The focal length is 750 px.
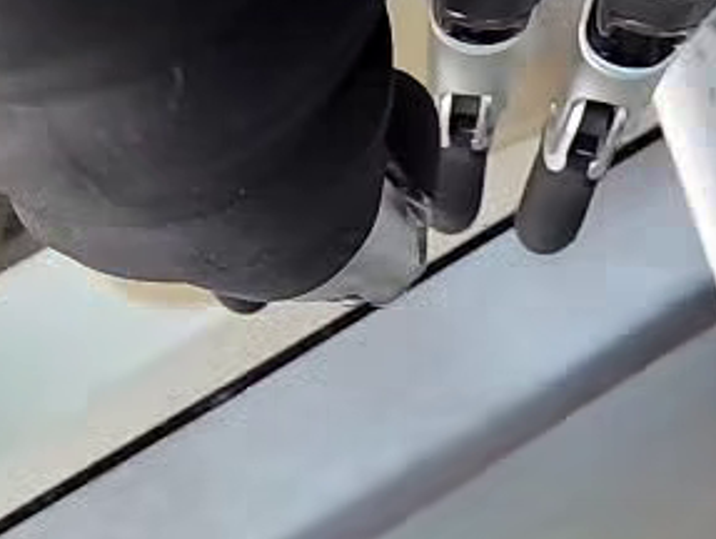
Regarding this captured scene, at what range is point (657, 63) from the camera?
0.122m

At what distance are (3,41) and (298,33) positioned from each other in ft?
0.062

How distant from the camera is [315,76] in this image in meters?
0.059

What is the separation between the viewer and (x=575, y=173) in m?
0.154

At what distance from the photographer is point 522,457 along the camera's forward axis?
1.543ft

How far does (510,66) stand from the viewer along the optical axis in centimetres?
13.5

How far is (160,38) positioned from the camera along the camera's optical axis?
0.159 feet

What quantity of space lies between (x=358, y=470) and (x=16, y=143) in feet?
1.481

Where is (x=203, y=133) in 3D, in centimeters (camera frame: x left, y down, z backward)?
(1.1, -0.9, -5.6)

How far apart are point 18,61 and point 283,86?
0.057ft

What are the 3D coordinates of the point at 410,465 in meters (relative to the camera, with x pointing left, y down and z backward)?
(-0.036, 0.130, -0.487)

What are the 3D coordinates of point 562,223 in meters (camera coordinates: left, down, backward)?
(-0.045, -0.010, -0.167)

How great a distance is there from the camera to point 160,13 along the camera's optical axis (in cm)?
4.7

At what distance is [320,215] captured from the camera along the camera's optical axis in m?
0.077

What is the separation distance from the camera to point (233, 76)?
0.175 ft
